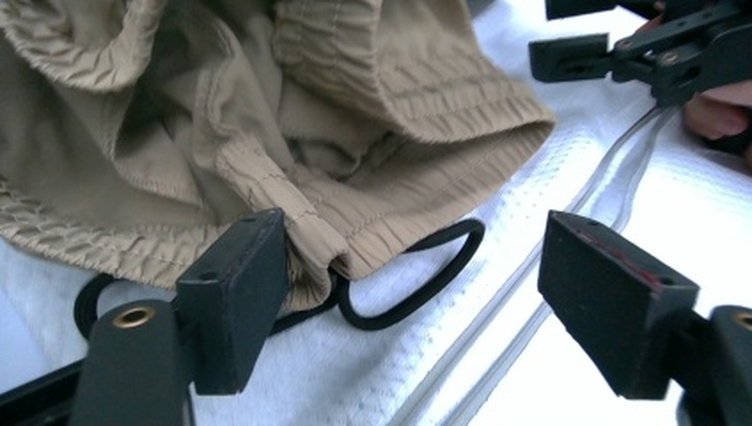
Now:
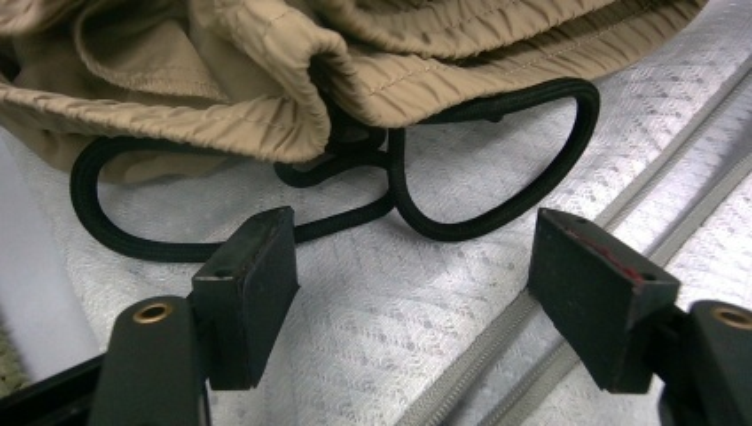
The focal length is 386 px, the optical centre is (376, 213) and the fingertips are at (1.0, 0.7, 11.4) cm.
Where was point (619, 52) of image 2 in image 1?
[499, 173]
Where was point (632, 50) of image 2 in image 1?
[506, 170]
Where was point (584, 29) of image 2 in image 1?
[476, 153]
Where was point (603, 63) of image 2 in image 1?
[489, 185]
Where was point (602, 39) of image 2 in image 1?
[487, 162]
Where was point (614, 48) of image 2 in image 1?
[495, 170]
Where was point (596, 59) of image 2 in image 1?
[484, 182]
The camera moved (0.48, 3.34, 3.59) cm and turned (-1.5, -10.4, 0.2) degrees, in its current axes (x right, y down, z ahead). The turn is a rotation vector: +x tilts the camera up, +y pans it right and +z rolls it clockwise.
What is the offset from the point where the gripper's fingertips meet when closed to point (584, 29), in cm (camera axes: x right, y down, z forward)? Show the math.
Match in image 1: (476, 153)
Lens distortion: small
Corrected for the turn = (476, 153) rotated by (1.5, 10.4, -0.2) degrees = (556, 138)
Disparity in y = 138 - 29 = 109 px
Pixels from centre = 138 - 213 = -75 px
Depth = (focal length · move down - pixels from centre · move ahead) / disparity = (386 · 3.34 - (-75) · 3.59) / 109 = (1289.24 - (-269.25)) / 109 = 1558.49 / 109 = 14.3 cm
Right of the camera = (x - centre x) · depth / focal length = (584 - 376) · 14.3 / 386 = 7.7 cm
Down from the camera = (y - centre y) · depth / focal length = (29 - 213) · 14.3 / 386 = -6.8 cm
Offset = (right, down, depth) - fingertips = (7.7, -6.8, 14.3) - (1.0, 0.7, 11.4) = (6.7, -7.5, 2.9) cm
Would the fingertips close on that exact spot? no
